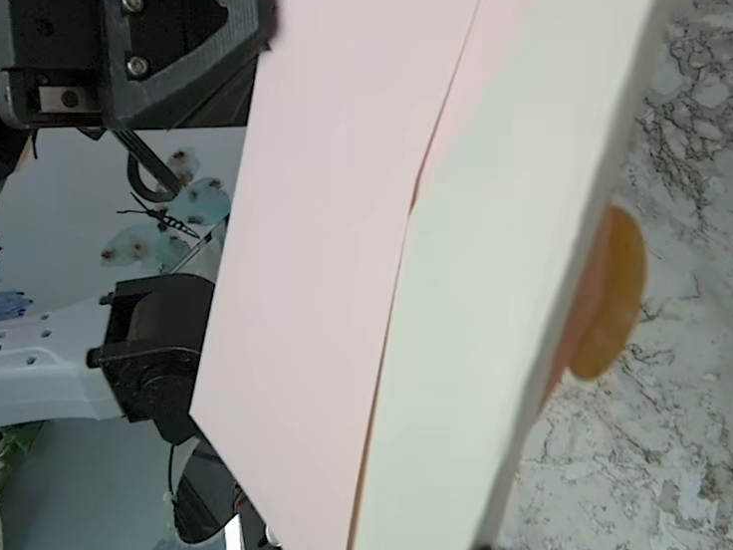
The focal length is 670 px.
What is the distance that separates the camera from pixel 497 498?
0.087 meters

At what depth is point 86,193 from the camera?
736 millimetres

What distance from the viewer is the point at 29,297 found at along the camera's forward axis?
0.770 meters

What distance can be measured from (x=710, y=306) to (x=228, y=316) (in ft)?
0.911

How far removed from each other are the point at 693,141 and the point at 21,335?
45.4 centimetres

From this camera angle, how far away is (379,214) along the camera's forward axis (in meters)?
0.156

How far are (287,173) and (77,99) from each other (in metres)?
0.093

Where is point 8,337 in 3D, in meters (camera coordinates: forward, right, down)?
(0.457, -0.219, 0.033)

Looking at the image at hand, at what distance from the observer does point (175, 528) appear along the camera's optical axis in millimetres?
560

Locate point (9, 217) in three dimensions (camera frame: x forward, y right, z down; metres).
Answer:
(0.723, -0.351, -0.058)

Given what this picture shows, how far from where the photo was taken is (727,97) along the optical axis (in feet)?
1.409

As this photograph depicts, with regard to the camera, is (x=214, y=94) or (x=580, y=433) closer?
(x=214, y=94)

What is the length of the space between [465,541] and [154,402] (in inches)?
14.53

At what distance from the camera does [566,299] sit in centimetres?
7.5

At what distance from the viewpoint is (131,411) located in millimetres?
435

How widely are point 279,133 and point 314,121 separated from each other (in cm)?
2.0

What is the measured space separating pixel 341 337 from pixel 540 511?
252 mm

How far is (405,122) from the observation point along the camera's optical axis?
0.147 meters

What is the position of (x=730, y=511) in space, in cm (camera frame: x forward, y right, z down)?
(31.3, 17.8, 10.7)
